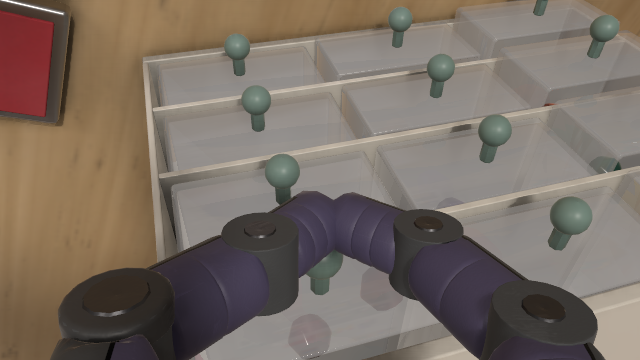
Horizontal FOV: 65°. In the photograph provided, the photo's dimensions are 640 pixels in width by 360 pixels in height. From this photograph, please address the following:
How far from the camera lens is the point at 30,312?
14.53 inches

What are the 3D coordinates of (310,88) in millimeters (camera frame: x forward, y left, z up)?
(247, 5, 45)

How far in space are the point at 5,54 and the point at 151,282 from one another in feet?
0.652

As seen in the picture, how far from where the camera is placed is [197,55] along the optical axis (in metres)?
0.270

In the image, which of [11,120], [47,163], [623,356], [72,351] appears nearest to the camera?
[72,351]

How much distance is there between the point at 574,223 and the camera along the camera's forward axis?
16.2 centimetres

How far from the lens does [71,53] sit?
25.6 cm

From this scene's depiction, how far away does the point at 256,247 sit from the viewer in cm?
10.5

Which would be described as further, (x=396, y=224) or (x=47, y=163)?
(x=47, y=163)

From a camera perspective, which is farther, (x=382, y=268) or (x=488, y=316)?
(x=382, y=268)

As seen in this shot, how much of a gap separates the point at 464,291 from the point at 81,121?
0.826ft

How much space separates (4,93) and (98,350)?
220 millimetres

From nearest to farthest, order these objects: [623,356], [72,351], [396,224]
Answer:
[72,351]
[396,224]
[623,356]

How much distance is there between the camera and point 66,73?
26.2 cm

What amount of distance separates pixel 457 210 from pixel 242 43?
0.431ft

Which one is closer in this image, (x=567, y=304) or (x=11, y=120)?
(x=567, y=304)

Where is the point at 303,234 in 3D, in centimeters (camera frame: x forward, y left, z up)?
(11.6, 0.4, -1.3)

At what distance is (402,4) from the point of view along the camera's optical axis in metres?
0.292

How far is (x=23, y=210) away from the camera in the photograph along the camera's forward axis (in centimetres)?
30.9

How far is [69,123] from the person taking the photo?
0.281 meters

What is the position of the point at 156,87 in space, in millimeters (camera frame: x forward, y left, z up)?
(275, 90, 51)

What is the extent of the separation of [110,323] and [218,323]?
21 mm
